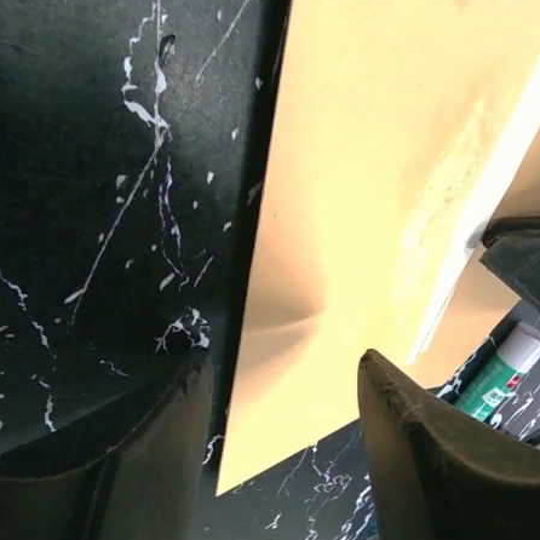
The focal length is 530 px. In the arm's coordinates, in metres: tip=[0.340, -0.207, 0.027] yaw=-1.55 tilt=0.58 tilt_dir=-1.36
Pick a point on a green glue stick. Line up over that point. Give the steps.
Green glue stick: at (518, 354)
Spot straight below the gripper: (263, 332)
Gap right in the picture ≈ 0.151 m
Gap up in the picture ≈ -0.102 m
Picture right, in the arm's axes = (cos(yaw), sin(yaw)) = (cos(-1.55), sin(-1.55)) = (0.021, -1.000)
Picture up, in the arm's axes = (-sin(yaw), cos(yaw)) = (1.000, 0.021)
Move = gap right × picture right + gap up × picture up = 0.151 × (0.021, -1.000) + (-0.102) × (1.000, 0.021) = (-0.099, -0.153) m
New position = tip + move = (0.340, -0.207) + (-0.099, -0.153) = (0.241, -0.360) m
Length of the move = √((-0.099)² + (-0.153)²) = 0.182 m
Lined up already (within 0.02 m)? 0.182 ≥ 0.02, so no
